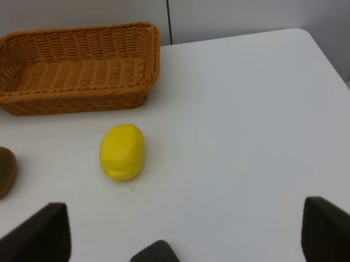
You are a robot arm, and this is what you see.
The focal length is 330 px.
is the gripper right of the lemon near (123, 151) -> yep
how far ahead of the gripper tips is the lemon near (123, 151) along its axis -> about 28.0 cm
